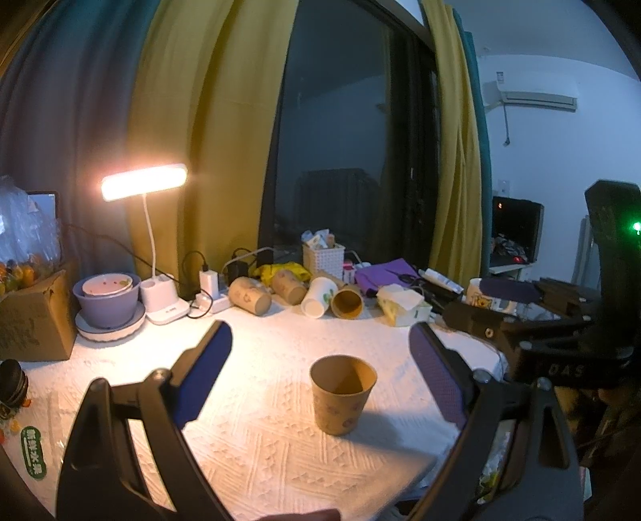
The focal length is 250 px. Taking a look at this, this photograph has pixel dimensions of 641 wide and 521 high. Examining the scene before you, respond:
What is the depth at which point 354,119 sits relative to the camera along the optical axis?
3.058ft

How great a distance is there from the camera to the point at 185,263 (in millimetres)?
529

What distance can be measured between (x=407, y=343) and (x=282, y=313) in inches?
11.06

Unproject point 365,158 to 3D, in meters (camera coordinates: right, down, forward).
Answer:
(0.213, -0.458, 1.030)

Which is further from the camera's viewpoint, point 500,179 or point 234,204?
point 500,179

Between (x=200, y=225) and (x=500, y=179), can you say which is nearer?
(x=200, y=225)

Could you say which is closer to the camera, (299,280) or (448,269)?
(299,280)

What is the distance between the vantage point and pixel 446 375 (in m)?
0.077

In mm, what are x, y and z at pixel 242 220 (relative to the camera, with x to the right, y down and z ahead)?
(-195, -101, 602)

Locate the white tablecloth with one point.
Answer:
[257, 437]

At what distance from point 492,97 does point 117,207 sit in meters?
2.703

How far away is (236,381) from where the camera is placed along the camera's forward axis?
0.317 meters

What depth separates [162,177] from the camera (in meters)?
0.331

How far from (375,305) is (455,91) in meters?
1.195

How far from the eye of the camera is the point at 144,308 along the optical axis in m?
0.419

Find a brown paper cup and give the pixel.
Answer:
(343,395)

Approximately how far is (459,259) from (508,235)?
0.781 m

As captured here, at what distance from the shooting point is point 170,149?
408mm

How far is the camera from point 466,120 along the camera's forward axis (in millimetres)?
1002
